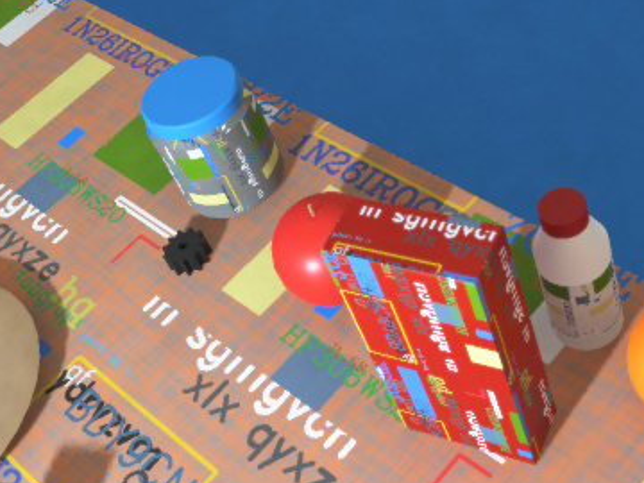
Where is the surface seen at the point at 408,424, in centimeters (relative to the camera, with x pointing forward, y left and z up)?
(75.3, -5.7, -12.0)

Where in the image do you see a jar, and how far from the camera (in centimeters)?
(211,136), 86.3 centimeters

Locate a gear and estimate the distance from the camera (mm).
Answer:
(186,251), 900 mm

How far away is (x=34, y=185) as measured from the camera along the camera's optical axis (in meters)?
1.03

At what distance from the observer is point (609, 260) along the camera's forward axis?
2.305 feet

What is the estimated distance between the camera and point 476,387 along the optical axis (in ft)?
2.18

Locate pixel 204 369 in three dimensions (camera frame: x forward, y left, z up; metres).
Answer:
(0.842, 0.085, -0.093)

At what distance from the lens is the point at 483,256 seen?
58.4 centimetres

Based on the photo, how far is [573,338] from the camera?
2.455 feet

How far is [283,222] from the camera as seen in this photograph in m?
0.81

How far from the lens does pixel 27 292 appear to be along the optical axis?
3.110 feet

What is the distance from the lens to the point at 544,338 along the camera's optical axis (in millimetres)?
770
